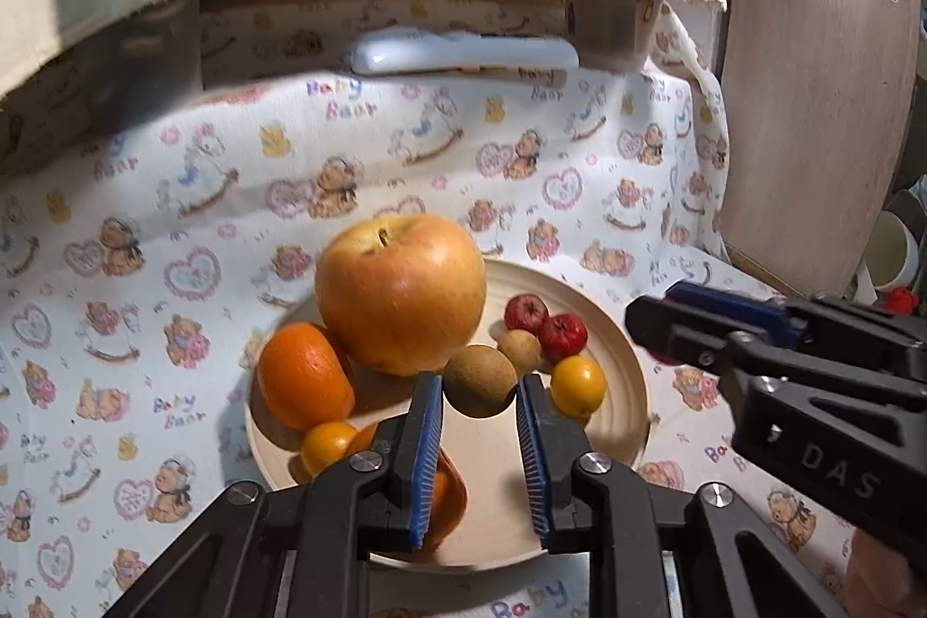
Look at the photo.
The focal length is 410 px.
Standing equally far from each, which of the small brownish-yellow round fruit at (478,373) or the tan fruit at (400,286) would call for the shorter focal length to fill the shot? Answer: the tan fruit
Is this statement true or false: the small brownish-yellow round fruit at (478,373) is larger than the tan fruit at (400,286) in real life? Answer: false
